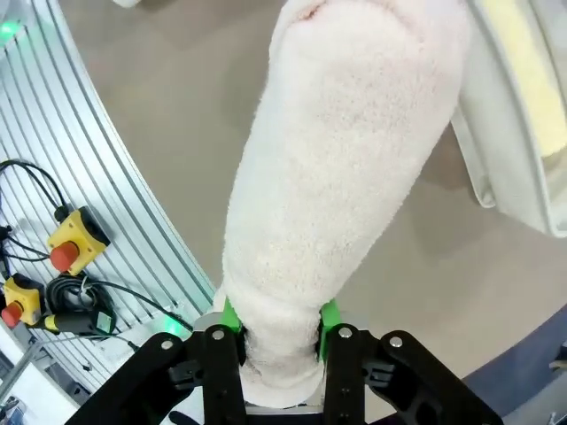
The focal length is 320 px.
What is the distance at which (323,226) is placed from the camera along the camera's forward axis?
0.095m

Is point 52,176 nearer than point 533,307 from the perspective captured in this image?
No

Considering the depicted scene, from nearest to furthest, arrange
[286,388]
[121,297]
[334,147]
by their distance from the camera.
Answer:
1. [334,147]
2. [286,388]
3. [121,297]

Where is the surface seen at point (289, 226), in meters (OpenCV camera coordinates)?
(0.001, 0.002, 0.097)

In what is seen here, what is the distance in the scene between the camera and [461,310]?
0.378 metres

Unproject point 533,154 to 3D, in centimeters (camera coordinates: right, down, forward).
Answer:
(20.1, -5.2, 19.9)

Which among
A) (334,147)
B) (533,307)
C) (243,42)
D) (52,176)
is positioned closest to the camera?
(334,147)

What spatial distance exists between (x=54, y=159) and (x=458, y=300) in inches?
25.66

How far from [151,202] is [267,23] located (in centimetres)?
31.9

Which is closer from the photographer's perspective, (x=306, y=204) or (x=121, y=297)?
(x=306, y=204)

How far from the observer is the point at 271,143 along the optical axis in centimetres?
9.2

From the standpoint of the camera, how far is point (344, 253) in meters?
0.099

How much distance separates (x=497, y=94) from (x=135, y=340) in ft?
2.072

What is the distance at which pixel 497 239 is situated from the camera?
0.344m

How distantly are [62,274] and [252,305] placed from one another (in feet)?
1.808

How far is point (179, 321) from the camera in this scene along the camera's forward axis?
517 mm

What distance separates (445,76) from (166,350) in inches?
4.71

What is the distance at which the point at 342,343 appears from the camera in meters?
0.102

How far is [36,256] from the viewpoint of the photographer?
18.81 inches

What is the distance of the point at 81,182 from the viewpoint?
44.8cm

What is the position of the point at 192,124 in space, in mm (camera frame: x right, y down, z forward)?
(-88, -91, 289)

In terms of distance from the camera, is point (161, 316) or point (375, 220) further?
point (161, 316)

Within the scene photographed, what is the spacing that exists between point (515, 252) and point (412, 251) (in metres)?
0.168
